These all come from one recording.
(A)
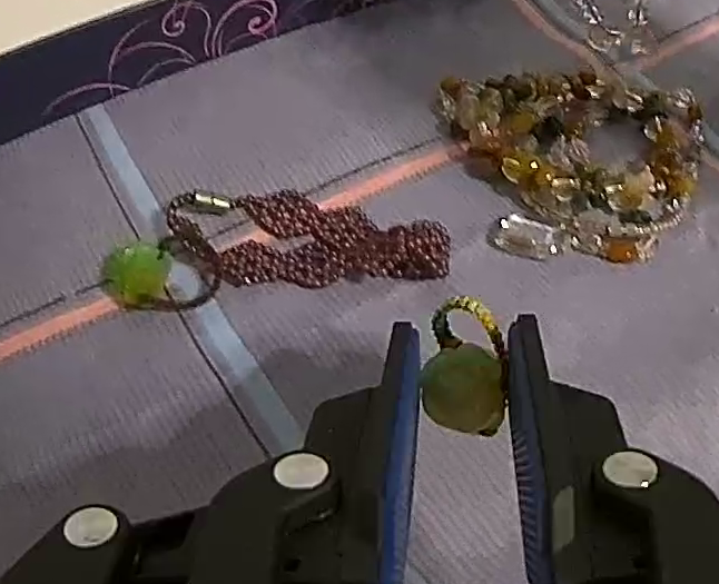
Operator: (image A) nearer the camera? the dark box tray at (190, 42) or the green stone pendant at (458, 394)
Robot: the green stone pendant
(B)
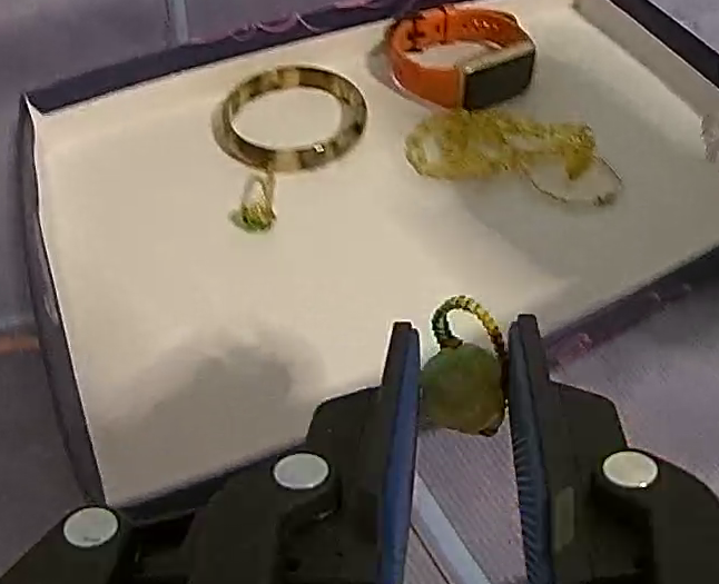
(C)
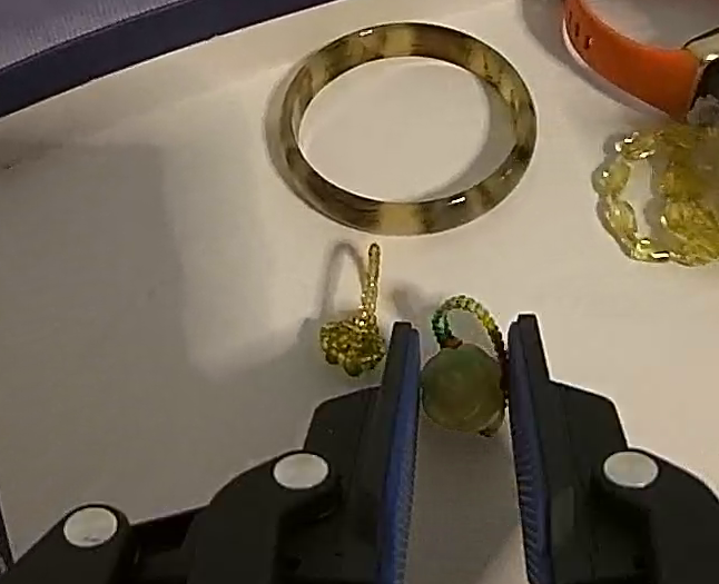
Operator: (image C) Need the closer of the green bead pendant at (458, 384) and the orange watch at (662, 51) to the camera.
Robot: the green bead pendant
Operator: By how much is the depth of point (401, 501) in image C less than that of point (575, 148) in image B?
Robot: 18.2 centimetres
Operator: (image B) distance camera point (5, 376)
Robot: approximately 21.1 centimetres
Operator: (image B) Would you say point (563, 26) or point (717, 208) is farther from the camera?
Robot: point (563, 26)
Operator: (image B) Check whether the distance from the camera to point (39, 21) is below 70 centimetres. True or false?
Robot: true
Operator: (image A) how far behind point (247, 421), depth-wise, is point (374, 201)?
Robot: approximately 3.7 centimetres
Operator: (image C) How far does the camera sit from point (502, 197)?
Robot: approximately 15.3 centimetres
